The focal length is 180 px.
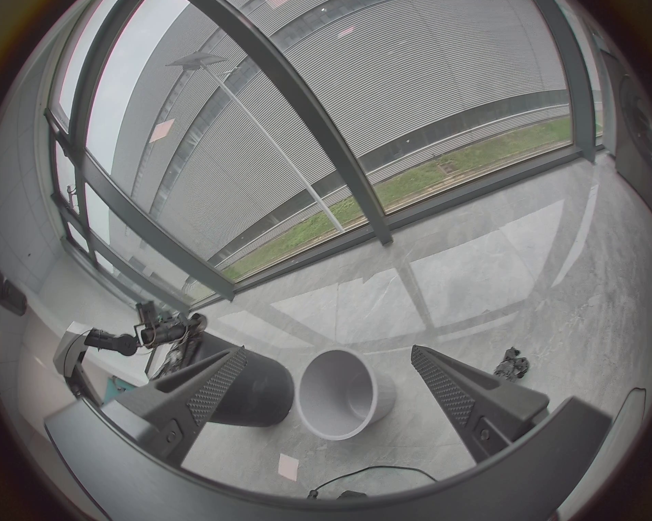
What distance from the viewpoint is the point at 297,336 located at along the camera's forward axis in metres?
0.855

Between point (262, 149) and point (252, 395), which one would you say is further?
point (262, 149)

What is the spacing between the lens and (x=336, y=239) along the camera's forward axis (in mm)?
1089

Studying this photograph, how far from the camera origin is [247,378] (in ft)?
1.648

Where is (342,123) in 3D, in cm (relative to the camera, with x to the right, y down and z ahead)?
(6.6, -55.1, 60.1)

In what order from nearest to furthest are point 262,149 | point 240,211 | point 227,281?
point 262,149
point 240,211
point 227,281

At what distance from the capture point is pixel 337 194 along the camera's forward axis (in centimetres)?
86.8

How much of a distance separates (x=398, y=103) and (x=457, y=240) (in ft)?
2.016

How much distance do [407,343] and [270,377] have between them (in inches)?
20.68

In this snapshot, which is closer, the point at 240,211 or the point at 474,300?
the point at 474,300

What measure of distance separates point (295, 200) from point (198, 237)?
865 mm

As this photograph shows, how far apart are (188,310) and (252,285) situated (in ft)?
5.502

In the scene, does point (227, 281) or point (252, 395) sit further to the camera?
point (227, 281)

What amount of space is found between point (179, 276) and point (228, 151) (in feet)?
5.422

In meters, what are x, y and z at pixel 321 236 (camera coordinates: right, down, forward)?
(-0.029, -0.148, 1.088)

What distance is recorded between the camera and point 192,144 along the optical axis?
65.8cm

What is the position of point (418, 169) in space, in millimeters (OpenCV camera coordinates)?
(436, -427, 722)

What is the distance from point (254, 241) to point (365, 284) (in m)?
0.799

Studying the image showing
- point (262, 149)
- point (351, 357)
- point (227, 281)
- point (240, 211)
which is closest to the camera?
point (351, 357)

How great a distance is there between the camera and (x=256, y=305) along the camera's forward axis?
1248 millimetres

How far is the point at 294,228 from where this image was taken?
41.38 inches

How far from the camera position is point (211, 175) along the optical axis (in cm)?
80.4

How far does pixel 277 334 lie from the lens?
0.935 meters
